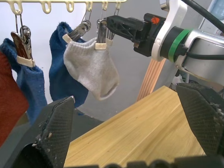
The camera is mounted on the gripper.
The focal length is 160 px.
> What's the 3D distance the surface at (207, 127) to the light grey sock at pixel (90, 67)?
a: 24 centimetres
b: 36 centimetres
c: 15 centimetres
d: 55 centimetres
a
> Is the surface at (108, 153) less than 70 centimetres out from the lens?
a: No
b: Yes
b
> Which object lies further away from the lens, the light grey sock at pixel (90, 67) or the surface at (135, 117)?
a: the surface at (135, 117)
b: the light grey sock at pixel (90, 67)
a
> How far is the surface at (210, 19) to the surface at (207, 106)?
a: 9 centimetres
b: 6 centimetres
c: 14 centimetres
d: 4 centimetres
c
